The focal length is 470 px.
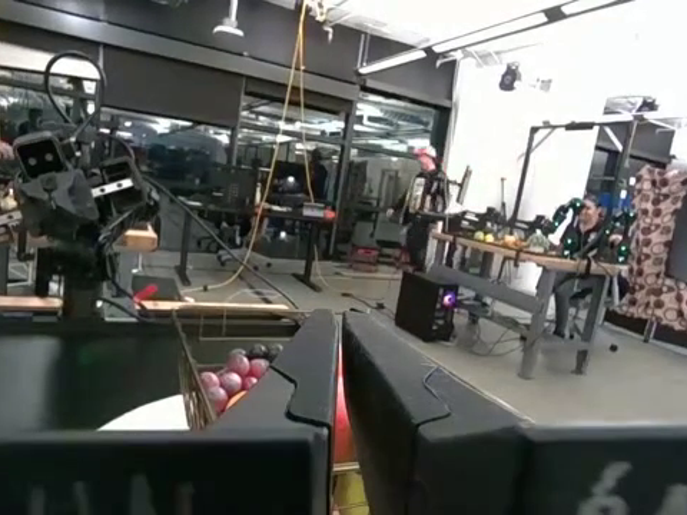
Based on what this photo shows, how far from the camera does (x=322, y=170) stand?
16.308 ft

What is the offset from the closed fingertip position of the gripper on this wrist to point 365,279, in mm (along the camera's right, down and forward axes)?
(230, 222, 5046)

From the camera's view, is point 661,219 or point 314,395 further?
point 661,219

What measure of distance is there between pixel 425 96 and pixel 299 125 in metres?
1.558

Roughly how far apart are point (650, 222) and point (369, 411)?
16.410ft

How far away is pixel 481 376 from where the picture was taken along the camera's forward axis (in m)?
3.160

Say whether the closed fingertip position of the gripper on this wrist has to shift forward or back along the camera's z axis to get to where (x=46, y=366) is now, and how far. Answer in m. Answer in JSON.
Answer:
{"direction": "forward", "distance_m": 0.434}

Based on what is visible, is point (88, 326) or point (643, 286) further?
point (643, 286)

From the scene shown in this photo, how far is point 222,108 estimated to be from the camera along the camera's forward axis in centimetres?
445.7

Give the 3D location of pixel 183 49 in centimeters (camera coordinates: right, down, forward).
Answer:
(-149.9, -195.7, 424.8)

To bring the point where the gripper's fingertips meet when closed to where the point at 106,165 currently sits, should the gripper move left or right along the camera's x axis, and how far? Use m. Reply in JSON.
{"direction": "left", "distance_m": 0.283}

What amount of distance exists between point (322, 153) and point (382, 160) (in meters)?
0.731

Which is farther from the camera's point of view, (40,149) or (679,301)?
(679,301)

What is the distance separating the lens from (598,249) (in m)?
3.242

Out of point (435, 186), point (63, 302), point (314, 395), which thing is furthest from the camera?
point (435, 186)

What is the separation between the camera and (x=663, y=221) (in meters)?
4.227

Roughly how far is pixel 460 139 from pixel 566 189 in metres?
1.488

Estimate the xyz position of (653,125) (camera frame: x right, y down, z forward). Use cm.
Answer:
(306.4, -131.6, 486.1)

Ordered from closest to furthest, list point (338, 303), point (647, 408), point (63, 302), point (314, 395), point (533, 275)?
point (314, 395) → point (63, 302) → point (647, 408) → point (533, 275) → point (338, 303)

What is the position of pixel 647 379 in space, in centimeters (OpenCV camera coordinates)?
(223.9, 90.4, 362.5)

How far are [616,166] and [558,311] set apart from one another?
5.955 feet

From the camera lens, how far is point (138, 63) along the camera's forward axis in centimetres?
409.9

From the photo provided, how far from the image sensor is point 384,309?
4266mm

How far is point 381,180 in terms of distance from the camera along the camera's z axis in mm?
5298

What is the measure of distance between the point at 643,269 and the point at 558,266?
6.005 feet

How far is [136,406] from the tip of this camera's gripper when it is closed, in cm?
46.9

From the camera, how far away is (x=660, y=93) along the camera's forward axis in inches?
180.49
